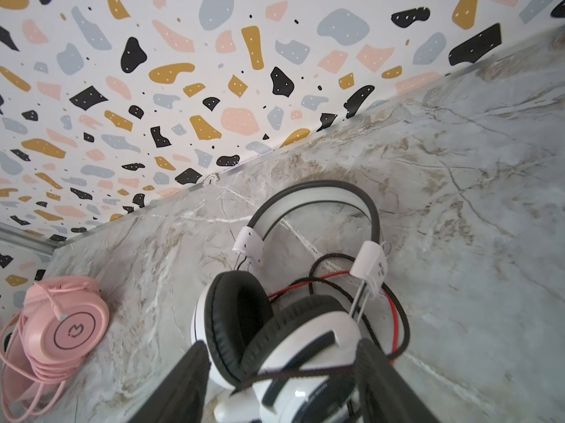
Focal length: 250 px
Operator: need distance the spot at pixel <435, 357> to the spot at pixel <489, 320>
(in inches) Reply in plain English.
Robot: In the real scene, the spot at pixel <435, 357> and the spot at pixel <489, 320> are separated by 2.0 inches, point to point.
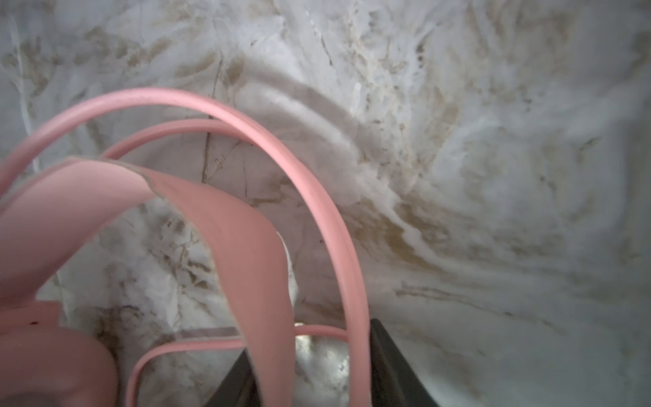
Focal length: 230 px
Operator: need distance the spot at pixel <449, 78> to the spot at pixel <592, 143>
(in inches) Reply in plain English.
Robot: In the real scene, the spot at pixel <449, 78> and the spot at pixel <592, 143> are separated by 2.0 inches, point to point.
